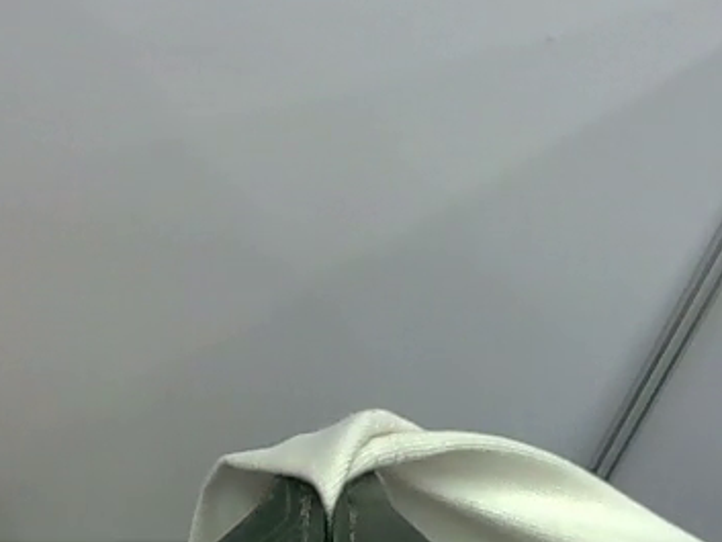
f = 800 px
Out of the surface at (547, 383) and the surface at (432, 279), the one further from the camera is the surface at (547, 383).
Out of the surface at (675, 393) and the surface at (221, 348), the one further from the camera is the surface at (675, 393).
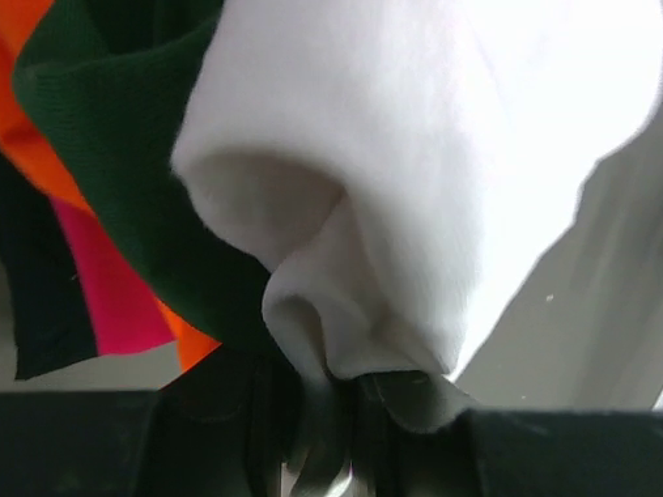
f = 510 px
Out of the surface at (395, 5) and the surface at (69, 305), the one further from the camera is the surface at (69, 305).
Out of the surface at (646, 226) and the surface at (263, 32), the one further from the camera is the surface at (646, 226).
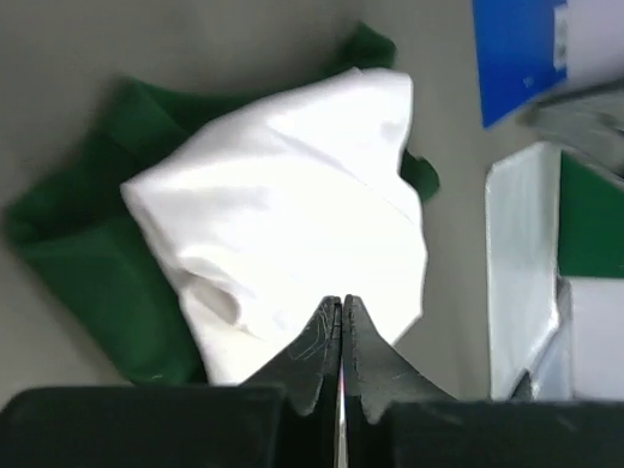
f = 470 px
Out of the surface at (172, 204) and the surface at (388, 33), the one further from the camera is the surface at (388, 33).
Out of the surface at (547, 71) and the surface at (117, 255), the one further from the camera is the surface at (547, 71).
